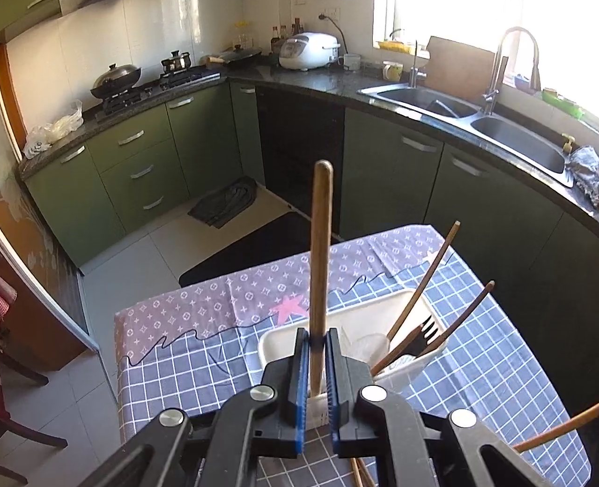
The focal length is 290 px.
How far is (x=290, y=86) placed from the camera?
44.34 inches

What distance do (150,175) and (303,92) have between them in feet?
3.232

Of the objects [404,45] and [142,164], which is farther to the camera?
[142,164]

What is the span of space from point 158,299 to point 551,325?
1.088 meters

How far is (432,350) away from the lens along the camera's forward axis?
19.4cm

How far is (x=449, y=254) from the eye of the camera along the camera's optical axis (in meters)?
0.474

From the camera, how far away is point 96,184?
1265 millimetres

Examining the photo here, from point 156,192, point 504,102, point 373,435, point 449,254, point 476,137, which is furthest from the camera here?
point 156,192

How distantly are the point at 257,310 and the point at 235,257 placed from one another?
111.4cm

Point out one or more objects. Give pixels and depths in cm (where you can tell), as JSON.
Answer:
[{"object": "white caddy", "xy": [280, 335], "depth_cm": 21.8}, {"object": "black fork", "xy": [421, 335]}, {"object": "checked tabletop", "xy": [205, 363], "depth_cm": 35.4}, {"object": "wooden-handled utensil", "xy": [320, 260]}]

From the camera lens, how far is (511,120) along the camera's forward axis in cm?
88.0

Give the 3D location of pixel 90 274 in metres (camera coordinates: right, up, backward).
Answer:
(-1.325, -0.162, -1.461)

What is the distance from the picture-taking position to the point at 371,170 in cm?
104.3

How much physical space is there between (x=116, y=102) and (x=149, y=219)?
0.766 metres

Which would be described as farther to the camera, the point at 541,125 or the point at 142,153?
the point at 142,153

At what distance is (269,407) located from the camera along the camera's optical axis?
7.2 cm

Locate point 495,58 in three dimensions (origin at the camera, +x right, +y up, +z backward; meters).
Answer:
(0.721, 0.727, -0.734)

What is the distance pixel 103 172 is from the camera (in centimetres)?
126.5
